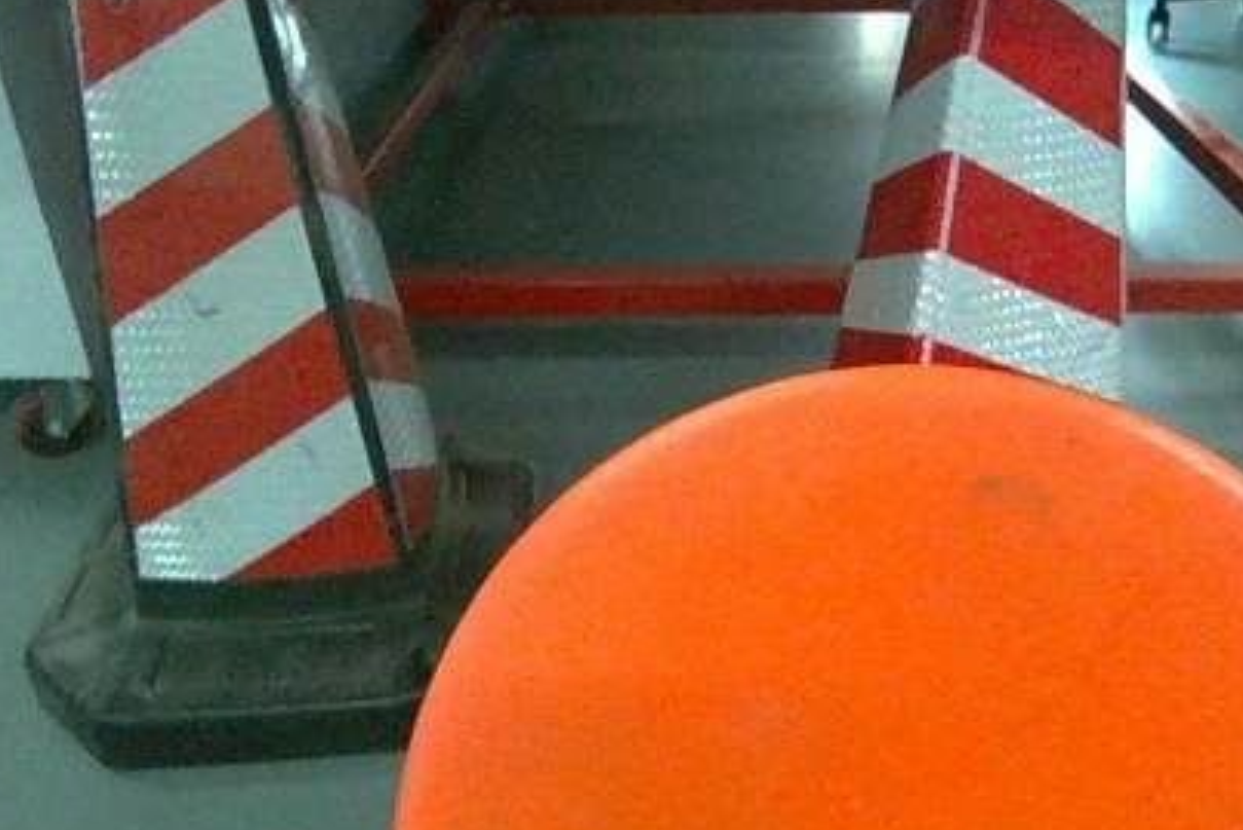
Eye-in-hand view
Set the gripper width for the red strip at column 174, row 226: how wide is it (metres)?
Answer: 0.05 metres
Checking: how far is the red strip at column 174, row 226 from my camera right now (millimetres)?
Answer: 780 millimetres
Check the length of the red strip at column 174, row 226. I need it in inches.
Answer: 5 inches
